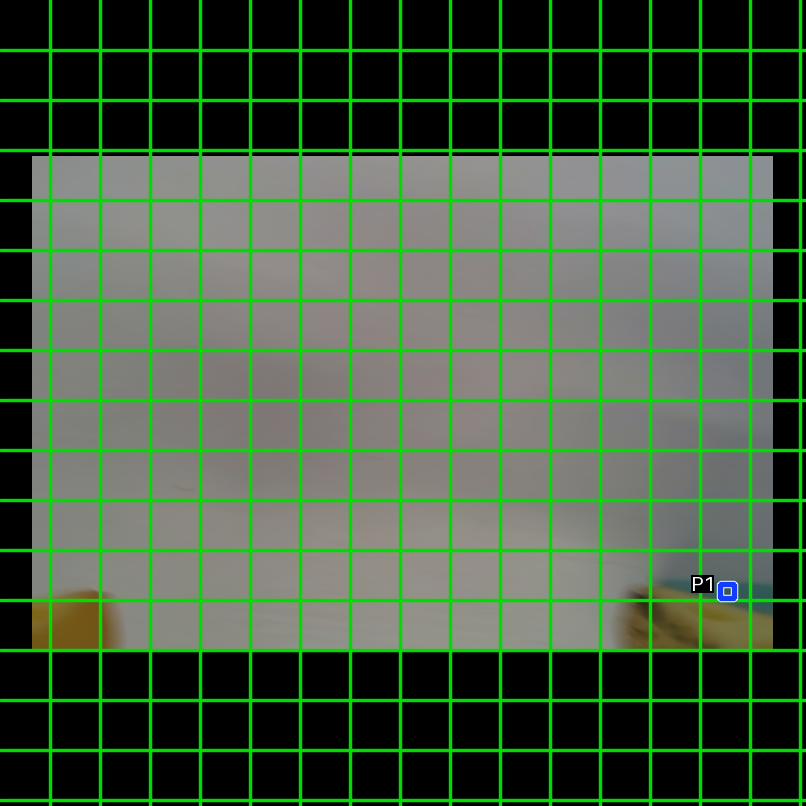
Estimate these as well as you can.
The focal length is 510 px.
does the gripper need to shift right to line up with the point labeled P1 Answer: yes
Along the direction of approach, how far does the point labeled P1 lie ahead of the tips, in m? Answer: 0.137 m
